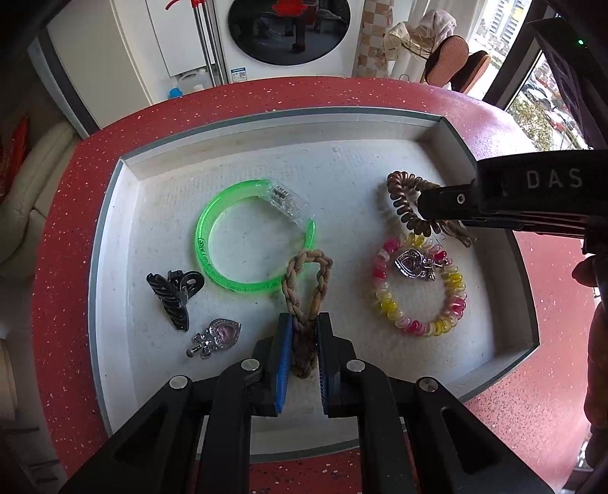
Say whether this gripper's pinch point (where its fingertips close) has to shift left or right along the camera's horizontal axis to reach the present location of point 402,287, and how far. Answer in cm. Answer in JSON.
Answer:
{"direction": "right", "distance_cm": 6.0}

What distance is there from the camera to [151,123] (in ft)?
0.65

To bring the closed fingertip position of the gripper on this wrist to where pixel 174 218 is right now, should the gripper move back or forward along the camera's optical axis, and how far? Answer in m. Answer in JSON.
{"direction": "forward", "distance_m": 0.020}

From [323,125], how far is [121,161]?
166mm

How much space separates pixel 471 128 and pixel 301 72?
3.141ft

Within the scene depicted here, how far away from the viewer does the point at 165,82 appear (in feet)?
2.12

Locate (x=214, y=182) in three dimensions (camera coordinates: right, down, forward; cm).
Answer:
(-6.9, -5.8, 16.1)

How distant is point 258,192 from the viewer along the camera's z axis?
0.14m

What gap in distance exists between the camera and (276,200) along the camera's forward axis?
0.14m

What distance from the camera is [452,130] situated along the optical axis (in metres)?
0.15

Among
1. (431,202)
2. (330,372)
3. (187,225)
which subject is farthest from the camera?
(187,225)

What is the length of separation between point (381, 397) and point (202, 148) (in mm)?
191

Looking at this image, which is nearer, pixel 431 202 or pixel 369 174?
pixel 431 202

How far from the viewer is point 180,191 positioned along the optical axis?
0.519 feet

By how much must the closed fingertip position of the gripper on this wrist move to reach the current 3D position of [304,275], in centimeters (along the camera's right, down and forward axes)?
(-0.1, -2.6, 0.5)

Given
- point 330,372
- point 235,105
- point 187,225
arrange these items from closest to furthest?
1. point 330,372
2. point 187,225
3. point 235,105

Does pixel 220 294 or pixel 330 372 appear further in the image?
pixel 220 294

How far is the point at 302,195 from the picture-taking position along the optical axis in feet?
0.52

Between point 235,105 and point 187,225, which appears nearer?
point 187,225

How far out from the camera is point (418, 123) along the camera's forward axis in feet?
0.54

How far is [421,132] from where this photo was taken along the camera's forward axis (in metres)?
0.17

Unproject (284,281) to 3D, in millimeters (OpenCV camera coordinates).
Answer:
(-12, 12, 125)

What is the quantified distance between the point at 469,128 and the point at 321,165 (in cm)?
22.2

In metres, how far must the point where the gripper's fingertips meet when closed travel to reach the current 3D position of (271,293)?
0.03

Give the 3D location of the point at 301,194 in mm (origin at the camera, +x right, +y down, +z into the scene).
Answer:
(-4, -45, 157)

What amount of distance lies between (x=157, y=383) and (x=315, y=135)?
0.21 metres

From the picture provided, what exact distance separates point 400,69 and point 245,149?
3.857 ft
